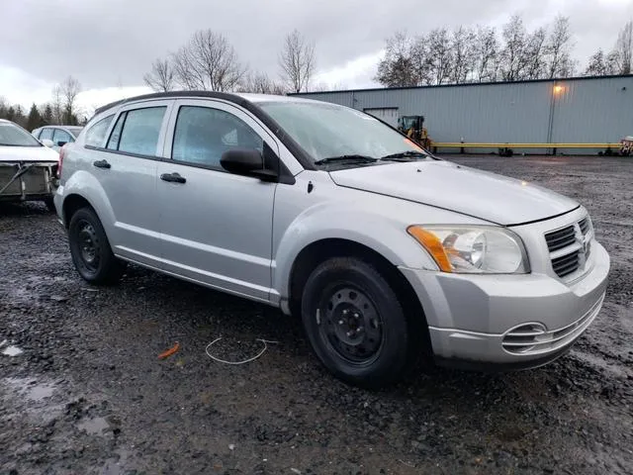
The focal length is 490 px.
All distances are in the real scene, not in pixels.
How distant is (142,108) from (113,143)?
0.46m

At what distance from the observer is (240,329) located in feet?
12.2

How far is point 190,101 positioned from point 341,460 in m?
2.80

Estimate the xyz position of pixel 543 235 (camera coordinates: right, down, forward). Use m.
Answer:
(1.17, -0.01, 2.53)

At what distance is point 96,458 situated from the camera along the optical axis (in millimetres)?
2275

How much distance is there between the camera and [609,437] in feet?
7.91

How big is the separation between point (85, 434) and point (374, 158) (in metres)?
2.39

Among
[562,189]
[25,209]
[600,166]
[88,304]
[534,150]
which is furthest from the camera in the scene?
[534,150]

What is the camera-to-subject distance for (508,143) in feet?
102

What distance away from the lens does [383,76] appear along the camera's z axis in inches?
2282

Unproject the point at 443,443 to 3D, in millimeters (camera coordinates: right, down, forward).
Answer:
(620, 1006, 2400)

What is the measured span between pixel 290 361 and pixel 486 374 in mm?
1248

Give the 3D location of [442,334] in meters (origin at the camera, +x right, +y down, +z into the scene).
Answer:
(0.63, 0.49, 2.47)

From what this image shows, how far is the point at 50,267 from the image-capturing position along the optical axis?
5.44 meters

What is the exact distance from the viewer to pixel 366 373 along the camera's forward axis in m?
2.78

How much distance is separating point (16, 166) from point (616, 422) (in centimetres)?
896

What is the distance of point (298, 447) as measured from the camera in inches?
93.0

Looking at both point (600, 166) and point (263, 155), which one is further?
point (600, 166)

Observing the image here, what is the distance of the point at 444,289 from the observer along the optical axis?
7.93 ft

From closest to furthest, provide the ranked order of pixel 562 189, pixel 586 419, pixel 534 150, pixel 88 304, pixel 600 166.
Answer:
pixel 586 419
pixel 88 304
pixel 562 189
pixel 600 166
pixel 534 150

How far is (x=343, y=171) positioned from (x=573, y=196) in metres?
9.70

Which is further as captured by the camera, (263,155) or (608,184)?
(608,184)
